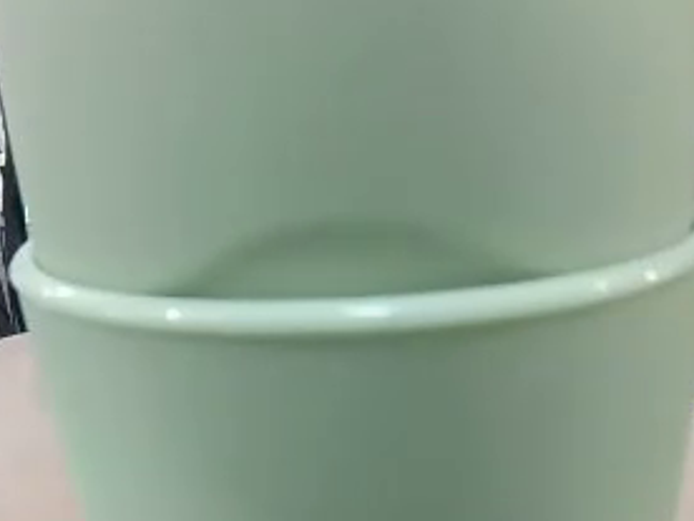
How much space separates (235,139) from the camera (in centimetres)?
6.3

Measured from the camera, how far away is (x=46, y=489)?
0.619 meters

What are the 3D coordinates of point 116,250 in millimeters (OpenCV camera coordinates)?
(-18, -1, 69)

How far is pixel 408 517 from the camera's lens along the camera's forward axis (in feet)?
0.226

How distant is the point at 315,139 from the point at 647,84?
27 mm

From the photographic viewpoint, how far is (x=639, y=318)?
6.9 centimetres

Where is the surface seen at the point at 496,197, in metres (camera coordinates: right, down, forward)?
(0.011, -0.005, 0.064)

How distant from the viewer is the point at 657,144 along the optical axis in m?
0.069

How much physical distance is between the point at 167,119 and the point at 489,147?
23 mm

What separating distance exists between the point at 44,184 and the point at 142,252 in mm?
13

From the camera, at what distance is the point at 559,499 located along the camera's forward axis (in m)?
0.071

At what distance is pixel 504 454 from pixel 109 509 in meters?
0.037

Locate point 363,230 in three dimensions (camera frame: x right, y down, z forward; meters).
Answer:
(0.001, -0.002, 0.064)

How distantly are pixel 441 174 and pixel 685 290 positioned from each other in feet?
0.084

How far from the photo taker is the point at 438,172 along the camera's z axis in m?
0.063

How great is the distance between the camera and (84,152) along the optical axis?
6.8 centimetres

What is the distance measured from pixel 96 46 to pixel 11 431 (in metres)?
0.728

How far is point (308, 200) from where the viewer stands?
0.063 metres
